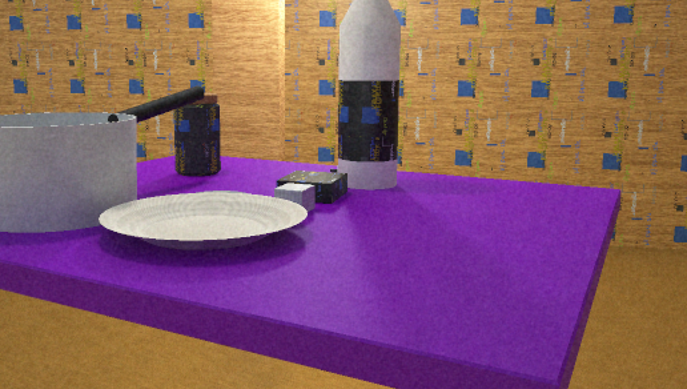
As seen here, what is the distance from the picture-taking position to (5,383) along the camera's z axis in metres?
1.697

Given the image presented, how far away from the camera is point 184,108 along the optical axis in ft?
3.344

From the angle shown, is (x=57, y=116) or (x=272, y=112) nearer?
(x=57, y=116)

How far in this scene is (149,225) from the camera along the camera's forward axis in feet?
2.342

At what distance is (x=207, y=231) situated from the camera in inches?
27.50

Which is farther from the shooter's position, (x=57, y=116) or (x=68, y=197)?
(x=57, y=116)

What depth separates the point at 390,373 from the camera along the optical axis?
1.459 ft

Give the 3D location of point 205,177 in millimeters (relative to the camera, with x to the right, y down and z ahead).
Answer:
(-218, -26, 1035)

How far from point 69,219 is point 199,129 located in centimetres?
35.5

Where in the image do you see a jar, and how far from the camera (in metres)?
[197, 137], 1.027 metres

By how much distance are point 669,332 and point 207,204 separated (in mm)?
1880

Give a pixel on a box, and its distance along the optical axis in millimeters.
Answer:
[321, 183], 858 millimeters

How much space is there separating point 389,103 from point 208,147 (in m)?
0.299

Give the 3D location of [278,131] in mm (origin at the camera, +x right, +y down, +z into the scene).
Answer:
(-218, -213, 2211)

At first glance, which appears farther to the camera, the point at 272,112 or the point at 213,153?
the point at 272,112

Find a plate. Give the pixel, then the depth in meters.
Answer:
(203,219), 0.750 meters

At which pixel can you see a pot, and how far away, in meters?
(55, 165), 0.683 meters

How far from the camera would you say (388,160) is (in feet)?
3.161

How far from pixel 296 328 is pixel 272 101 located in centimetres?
179.1

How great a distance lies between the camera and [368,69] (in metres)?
0.928

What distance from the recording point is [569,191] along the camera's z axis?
3.196 feet
